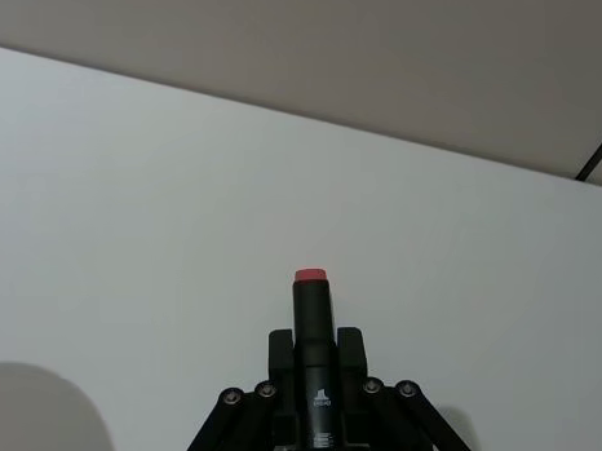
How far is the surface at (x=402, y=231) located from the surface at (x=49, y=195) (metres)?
approx 0.163 metres
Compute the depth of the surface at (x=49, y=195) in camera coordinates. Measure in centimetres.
23.6 centimetres.
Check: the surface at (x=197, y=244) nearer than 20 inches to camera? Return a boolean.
true
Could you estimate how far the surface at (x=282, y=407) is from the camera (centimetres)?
Roughly 13.9 centimetres.
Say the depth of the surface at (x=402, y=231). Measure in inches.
The surface at (x=402, y=231) sits about 9.0 inches away.
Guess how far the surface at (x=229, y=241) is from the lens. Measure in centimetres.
It's about 22.7 centimetres away.
